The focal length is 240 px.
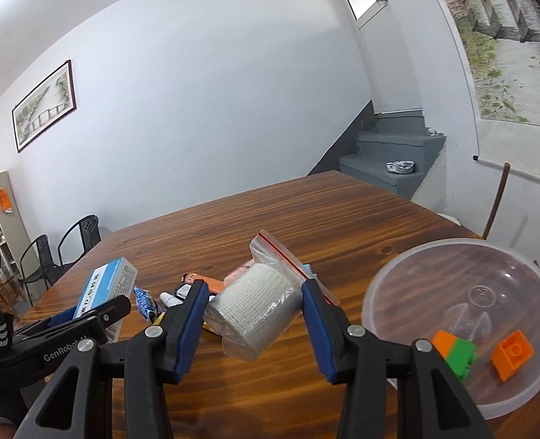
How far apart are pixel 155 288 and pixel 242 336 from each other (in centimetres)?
34.1

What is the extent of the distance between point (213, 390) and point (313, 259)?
23.3 cm

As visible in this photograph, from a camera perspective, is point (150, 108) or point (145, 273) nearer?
point (145, 273)

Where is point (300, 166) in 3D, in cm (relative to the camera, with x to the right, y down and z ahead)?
(25.9, -45.0, 201.9)

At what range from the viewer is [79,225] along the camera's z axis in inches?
71.78

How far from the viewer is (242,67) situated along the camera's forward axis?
1682mm

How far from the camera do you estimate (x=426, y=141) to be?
3.711 ft

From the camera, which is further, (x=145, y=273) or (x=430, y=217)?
(x=145, y=273)

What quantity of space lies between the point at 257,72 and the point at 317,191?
1545 mm

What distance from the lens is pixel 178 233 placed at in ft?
2.05

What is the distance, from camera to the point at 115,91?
1587 mm

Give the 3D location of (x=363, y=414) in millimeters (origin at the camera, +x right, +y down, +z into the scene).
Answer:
(23, 46, 40)

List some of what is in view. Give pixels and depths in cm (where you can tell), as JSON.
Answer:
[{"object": "clear plastic bowl", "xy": [465, 324]}, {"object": "zip bag", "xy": [254, 308], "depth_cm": 10.5}]

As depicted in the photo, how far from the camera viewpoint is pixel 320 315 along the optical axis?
86 mm

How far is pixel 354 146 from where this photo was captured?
79.16 inches

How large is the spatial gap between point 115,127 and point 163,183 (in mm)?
712

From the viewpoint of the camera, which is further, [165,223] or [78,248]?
[78,248]

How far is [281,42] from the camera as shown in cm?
163.4
